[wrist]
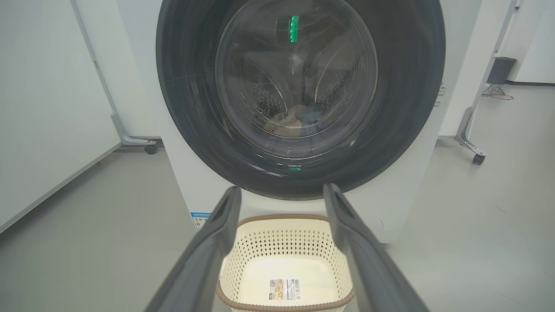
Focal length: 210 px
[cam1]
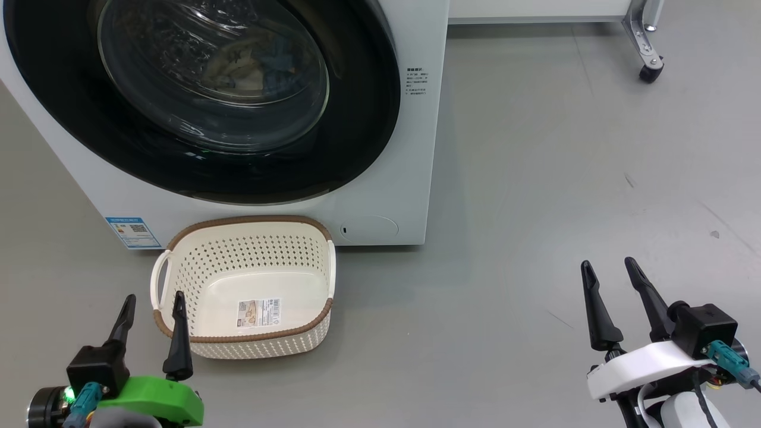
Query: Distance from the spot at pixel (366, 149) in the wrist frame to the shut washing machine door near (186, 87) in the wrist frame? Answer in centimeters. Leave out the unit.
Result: 37
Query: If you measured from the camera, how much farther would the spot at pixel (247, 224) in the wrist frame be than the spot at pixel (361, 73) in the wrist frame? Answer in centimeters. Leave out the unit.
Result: 16
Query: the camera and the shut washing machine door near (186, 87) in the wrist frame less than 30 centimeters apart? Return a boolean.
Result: false
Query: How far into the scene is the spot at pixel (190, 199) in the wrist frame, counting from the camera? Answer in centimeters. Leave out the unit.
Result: 57
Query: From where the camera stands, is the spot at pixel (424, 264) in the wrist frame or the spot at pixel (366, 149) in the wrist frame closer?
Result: spot at pixel (366, 149) in the wrist frame
